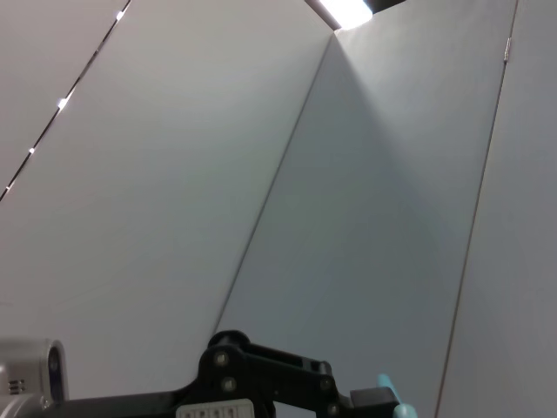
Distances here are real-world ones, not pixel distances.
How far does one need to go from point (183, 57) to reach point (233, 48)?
0.359 feet

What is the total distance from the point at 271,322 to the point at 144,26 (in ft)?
1.647

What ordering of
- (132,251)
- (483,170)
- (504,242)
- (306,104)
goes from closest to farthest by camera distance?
(504,242)
(483,170)
(132,251)
(306,104)

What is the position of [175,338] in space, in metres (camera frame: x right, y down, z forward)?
(-0.167, 0.196, 0.810)

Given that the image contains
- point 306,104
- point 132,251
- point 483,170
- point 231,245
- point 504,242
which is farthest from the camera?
point 306,104

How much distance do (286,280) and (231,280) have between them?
12.9 cm

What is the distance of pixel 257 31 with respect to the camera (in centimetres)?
98.6

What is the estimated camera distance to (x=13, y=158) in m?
0.695

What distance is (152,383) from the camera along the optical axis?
779 millimetres

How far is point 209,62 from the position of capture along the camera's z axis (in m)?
0.908

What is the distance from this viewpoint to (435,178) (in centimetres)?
70.3

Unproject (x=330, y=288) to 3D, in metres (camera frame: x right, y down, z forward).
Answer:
(0.063, 0.108, 0.726)

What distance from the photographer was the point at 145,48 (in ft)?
2.738

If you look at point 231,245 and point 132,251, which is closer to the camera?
point 132,251

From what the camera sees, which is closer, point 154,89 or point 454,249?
point 454,249

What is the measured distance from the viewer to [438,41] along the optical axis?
858mm

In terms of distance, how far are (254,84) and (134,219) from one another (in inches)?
13.67

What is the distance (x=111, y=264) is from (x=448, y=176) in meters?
0.484

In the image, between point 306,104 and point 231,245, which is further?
point 306,104

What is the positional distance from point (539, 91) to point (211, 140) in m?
0.497

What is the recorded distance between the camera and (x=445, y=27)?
86.6 centimetres

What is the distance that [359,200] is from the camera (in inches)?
30.88

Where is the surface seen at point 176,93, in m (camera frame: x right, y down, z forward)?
(-0.176, -0.190, 0.859)
